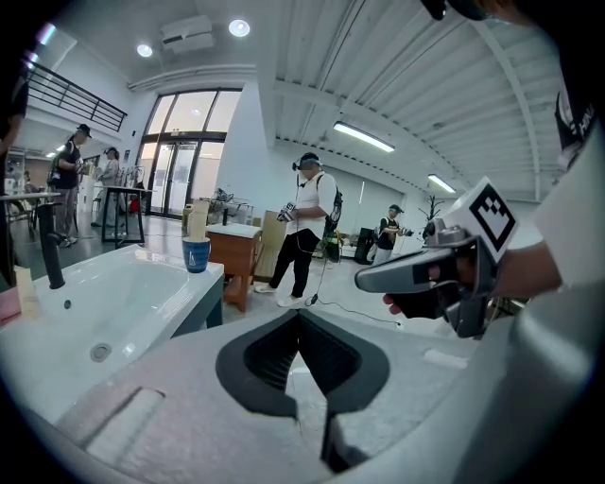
Euclidean the cup located at (x=197, y=252)–the spot at pixel (x=399, y=246)	5.37 m
less depth (the spot at pixel (x=303, y=204) vs the spot at pixel (x=241, y=129))	the spot at pixel (x=303, y=204)
the cup located at (x=197, y=252) camera range	0.34 m
the spot at pixel (x=272, y=164) distance to camera	3.37 m
est. distance the spot at pixel (x=303, y=204) to the spot at pixel (x=272, y=164)	2.70 m
